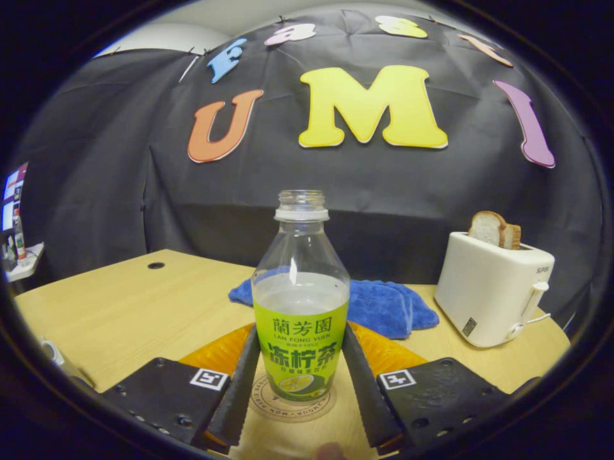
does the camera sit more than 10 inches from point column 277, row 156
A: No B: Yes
B: Yes
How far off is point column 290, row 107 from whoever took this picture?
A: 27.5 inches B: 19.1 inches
B: 19.1 inches
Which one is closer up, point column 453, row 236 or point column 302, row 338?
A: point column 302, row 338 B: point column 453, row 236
A: point column 302, row 338
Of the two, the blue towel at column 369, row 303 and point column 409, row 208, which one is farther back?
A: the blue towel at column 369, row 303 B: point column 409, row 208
B: point column 409, row 208
